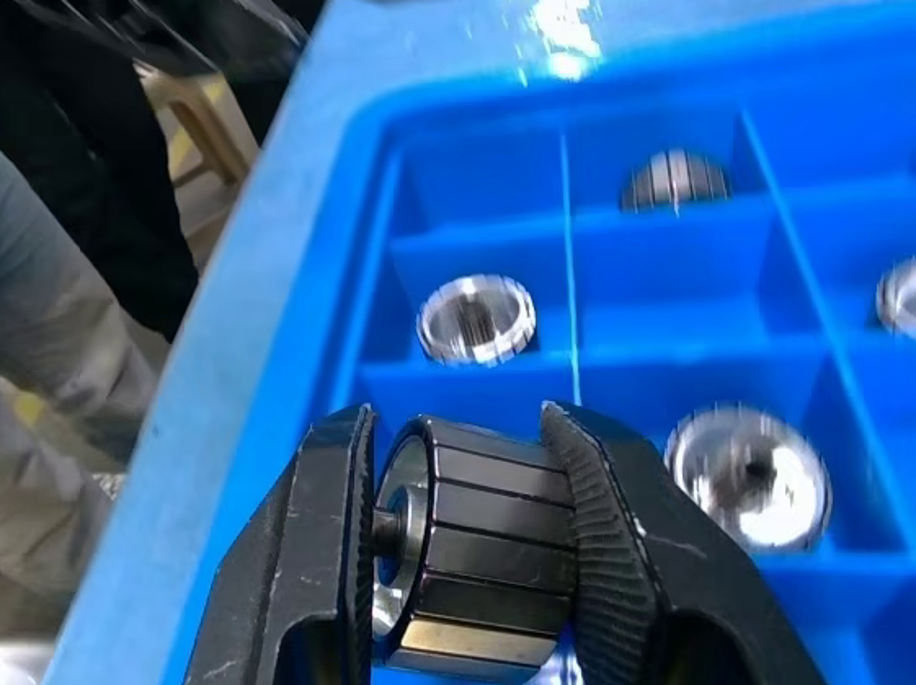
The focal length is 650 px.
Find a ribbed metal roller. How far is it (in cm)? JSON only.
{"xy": [475, 512], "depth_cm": 8.1}
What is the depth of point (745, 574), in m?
0.063
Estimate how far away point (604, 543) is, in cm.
7.3
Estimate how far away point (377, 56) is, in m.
0.343
